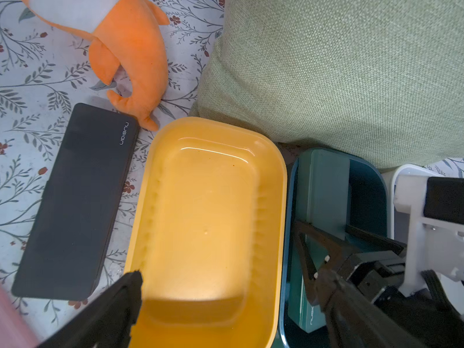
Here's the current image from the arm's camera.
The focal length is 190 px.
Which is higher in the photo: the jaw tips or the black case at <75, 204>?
The black case at <75, 204> is higher in the photo.
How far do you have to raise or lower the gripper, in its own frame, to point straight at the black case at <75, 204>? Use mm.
The up/down offset of the black case at <75, 204> from the tool axis, in gripper coordinates, is 40 millimetres down.
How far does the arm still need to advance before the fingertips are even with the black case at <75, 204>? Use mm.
Roughly 116 millimetres.
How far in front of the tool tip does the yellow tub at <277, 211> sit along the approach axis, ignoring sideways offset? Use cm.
12.9 centimetres or so.
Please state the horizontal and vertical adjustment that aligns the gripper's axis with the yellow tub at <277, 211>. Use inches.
In the gripper's frame, pointing the fingers straight at the yellow tub at <277, 211> calls for a shift of 2.0 inches to the right and 2.3 inches down.
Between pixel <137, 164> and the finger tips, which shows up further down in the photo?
In the photo, the finger tips appear further down.
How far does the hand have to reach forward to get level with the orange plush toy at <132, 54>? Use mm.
The orange plush toy at <132, 54> is 192 millimetres ahead.
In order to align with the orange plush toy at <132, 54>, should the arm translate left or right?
Looks like left.
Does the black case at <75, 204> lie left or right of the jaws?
Easy: left.
